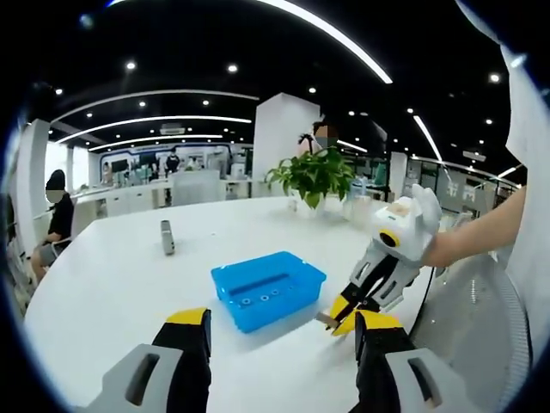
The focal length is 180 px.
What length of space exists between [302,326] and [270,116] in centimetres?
340.7

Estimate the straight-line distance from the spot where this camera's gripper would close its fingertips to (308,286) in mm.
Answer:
165

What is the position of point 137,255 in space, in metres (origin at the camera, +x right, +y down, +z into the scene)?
(-0.419, 0.090, 0.387)

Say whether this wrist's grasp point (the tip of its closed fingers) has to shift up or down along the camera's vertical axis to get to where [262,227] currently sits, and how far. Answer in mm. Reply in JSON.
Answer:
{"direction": "up", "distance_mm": 43}

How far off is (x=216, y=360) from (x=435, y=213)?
0.304m

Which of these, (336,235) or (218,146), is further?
(218,146)

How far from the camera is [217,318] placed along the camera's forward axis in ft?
0.809

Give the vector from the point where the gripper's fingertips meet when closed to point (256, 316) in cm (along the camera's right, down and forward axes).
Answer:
(-4.2, 6.8, 10.7)

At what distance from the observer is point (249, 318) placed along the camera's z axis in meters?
0.218

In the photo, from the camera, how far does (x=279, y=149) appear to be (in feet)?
9.243

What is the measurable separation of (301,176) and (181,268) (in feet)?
1.878

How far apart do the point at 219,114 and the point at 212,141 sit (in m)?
0.834

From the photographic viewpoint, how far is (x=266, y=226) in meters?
0.691

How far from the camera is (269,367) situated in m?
0.173

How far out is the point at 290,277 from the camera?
1.229 ft

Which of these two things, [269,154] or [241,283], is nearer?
[241,283]

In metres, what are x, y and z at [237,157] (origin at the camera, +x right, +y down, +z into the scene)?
(-1.307, -1.848, 4.689)

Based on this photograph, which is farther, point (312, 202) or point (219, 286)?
point (312, 202)

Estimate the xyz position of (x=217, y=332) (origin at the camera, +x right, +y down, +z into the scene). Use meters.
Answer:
(-0.098, 0.160, 0.219)

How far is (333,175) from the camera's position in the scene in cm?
70.8

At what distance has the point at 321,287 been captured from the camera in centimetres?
34.6

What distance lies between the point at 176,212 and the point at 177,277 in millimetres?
606

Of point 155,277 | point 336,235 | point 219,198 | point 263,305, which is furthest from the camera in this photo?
point 219,198

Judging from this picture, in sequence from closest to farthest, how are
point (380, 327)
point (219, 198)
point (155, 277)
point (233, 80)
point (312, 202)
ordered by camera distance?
point (380, 327), point (155, 277), point (312, 202), point (219, 198), point (233, 80)

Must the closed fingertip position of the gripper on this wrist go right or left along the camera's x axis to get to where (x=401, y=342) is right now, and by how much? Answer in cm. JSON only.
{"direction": "right", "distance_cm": 5.4}

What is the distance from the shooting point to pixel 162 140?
3.748 metres

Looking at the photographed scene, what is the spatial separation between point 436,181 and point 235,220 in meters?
5.477
